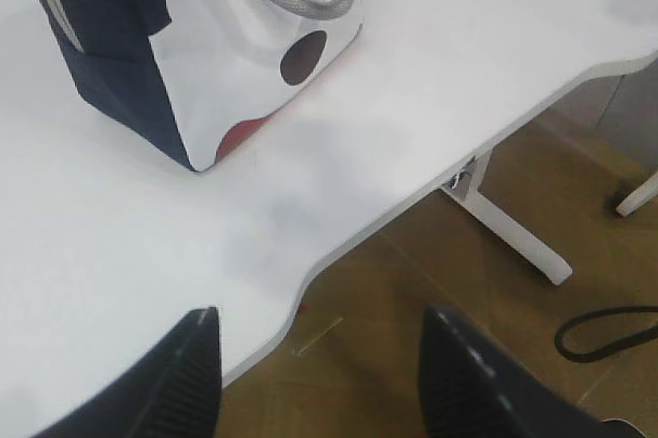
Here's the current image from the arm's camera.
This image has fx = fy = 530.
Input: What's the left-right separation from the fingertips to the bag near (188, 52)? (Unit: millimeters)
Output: That's 84 millimeters left.
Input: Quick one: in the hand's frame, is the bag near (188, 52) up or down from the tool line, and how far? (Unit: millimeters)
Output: Move 44 millimeters up.
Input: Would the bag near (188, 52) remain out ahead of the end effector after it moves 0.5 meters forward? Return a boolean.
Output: false
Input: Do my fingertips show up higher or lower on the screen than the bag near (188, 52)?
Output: In the camera image, the fingertips appear lower than the bag near (188, 52).
